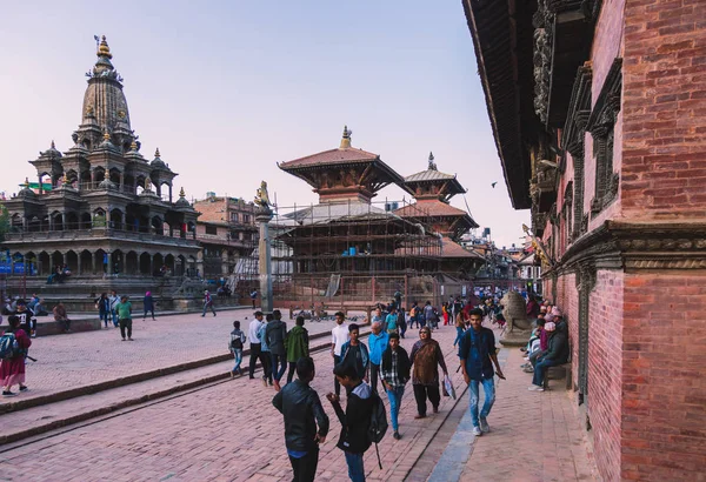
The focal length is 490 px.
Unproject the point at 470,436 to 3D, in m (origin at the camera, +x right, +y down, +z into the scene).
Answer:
(1.58, 2.64, 6.65)

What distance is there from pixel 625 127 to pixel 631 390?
2107mm

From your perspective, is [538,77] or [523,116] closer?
[538,77]

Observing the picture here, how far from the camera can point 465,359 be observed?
22.0 feet

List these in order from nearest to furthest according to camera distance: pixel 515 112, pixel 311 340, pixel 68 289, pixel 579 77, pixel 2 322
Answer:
pixel 579 77
pixel 515 112
pixel 311 340
pixel 2 322
pixel 68 289

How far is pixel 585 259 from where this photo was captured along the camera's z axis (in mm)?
5770

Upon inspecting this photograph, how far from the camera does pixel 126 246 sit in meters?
37.7

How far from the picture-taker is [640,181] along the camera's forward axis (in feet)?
13.0

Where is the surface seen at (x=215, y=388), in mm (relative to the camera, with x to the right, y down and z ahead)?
(-2784, 3000, 10008)

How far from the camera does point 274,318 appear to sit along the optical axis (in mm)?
9359

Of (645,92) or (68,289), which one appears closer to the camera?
(645,92)

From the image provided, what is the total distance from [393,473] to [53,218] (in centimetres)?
4226

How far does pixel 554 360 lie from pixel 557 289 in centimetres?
493

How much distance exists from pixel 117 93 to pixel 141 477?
4596cm

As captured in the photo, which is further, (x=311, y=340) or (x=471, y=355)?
(x=311, y=340)

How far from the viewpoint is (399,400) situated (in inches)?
275

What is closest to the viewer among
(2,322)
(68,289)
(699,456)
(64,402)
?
(699,456)

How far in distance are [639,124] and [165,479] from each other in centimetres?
588

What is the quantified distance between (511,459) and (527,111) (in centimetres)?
784

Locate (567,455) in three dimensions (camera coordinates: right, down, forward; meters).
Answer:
(2.51, 2.51, 5.75)

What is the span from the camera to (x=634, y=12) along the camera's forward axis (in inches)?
156

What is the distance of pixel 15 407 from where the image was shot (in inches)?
318

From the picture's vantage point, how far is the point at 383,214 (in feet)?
121
